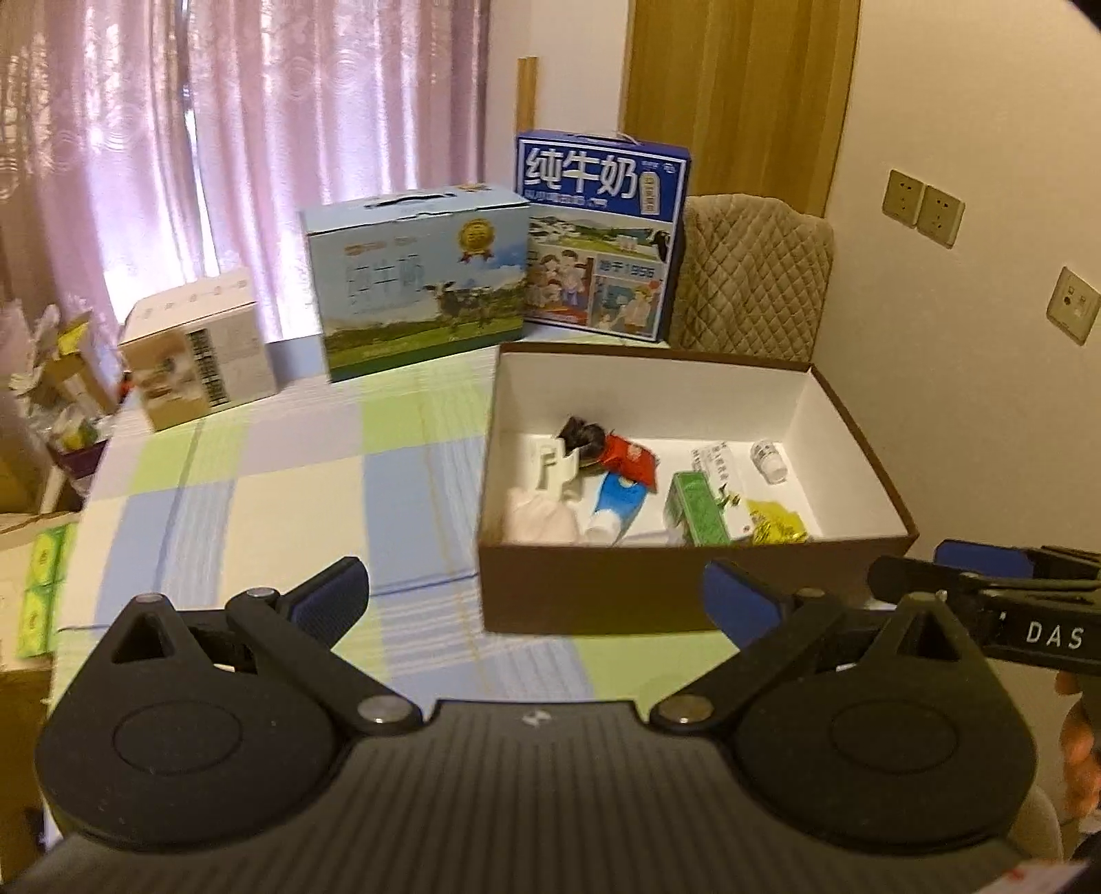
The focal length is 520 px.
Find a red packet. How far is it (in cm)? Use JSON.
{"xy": [625, 457], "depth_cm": 49.6}
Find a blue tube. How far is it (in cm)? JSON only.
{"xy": [621, 498], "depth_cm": 48.2}
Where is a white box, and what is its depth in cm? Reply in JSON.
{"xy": [193, 349], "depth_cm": 49.4}
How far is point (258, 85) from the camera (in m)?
0.99
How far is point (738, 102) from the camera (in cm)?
66.9
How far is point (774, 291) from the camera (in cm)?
87.2
